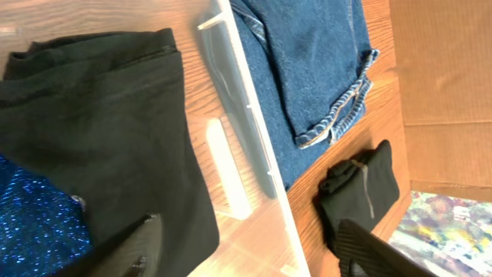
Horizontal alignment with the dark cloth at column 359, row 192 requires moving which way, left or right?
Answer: right
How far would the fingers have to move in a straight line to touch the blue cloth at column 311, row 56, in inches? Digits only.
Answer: 10.8
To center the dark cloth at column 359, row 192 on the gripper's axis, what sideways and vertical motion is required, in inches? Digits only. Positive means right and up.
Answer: 8.0, -8.4
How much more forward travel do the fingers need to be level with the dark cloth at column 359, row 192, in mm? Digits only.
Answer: 293
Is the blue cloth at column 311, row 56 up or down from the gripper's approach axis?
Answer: up
